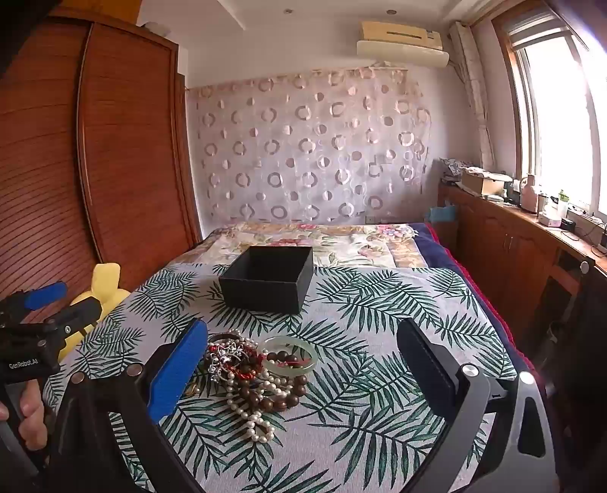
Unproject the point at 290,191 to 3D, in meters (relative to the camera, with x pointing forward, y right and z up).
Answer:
(2.191, -0.120, 0.619)

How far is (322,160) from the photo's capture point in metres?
2.032

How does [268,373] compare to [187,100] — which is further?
[187,100]

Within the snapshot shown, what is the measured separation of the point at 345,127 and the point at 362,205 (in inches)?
29.91

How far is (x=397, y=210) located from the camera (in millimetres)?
2116

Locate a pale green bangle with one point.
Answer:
(289,358)

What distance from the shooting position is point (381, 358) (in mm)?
253

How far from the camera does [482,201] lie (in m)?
1.262

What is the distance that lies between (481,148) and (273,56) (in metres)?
2.100

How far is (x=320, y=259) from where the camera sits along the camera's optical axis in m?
1.137

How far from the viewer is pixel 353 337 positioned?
0.292 metres

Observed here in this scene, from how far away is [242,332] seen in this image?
0.316 metres

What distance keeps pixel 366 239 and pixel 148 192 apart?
4.140ft

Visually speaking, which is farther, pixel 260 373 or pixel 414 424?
pixel 260 373

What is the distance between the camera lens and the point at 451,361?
0.065 m

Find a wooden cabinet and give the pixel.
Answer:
[531,243]

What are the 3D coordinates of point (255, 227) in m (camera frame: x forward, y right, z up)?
(1.578, -0.325, 0.195)

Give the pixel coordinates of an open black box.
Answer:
(268, 277)

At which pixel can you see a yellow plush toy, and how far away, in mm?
(103, 288), 520 mm

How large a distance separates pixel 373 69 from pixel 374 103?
37.2 centimetres

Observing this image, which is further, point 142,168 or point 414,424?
point 142,168
